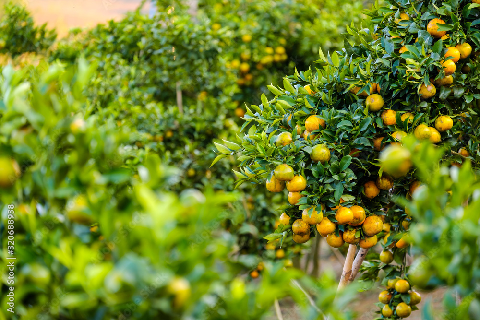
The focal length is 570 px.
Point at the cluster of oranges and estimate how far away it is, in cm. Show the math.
Location: (396, 299)
Edges: (383, 316), (409, 283)
Size in the image = √((409 - 383)² + (316 - 283)²) = 42 px
Actual size ≈ 13.7 cm
Distance = focal length · actual size / size in the image = 570 · 13.7 / 42 = 185.9 cm
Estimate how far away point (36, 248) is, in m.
1.12
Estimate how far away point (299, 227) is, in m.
1.60
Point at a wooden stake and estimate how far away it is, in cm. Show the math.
Location: (347, 266)
Edges: (340, 290), (354, 244)
Size in the image = √((354 - 340)² + (290 - 244)²) = 48 px
Actual size ≈ 14.3 cm
Distance = focal length · actual size / size in the image = 570 · 14.3 / 48 = 169.8 cm
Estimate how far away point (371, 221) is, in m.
1.57
